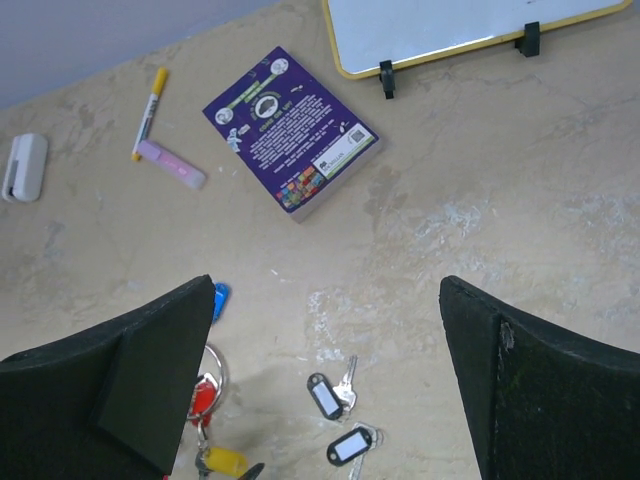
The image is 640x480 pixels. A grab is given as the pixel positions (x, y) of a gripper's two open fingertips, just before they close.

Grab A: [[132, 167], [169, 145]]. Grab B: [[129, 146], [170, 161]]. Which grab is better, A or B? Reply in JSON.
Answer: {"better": "A", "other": "finger_hits_object"}

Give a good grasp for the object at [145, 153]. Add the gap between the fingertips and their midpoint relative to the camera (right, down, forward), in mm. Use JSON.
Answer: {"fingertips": [[145, 171], [166, 137]], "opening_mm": 54, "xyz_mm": [-231, -124, 529]}

